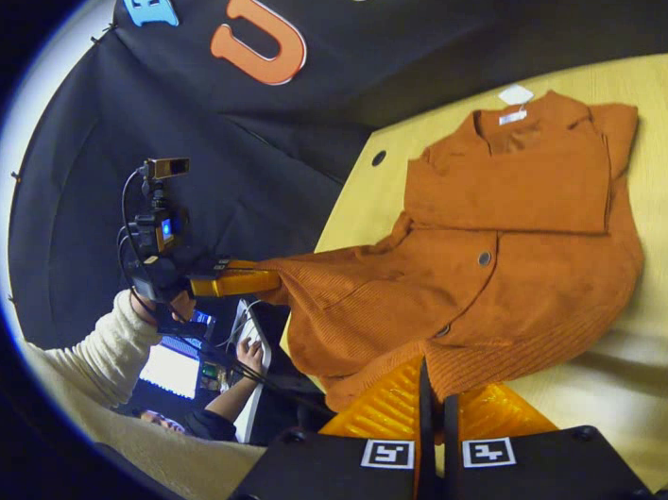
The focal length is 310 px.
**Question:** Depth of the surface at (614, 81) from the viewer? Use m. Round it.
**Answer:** It's roughly 0.25 m from the lens.

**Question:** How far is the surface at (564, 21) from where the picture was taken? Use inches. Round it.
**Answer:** Somewhere near 9 in.

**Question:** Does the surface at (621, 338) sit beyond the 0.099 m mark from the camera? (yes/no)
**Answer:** Yes

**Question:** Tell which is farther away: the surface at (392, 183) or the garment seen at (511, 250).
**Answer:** The surface at (392, 183) is further away.

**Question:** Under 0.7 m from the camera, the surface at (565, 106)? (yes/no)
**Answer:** Yes

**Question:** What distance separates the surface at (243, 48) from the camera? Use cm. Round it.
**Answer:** It's about 57 cm away.

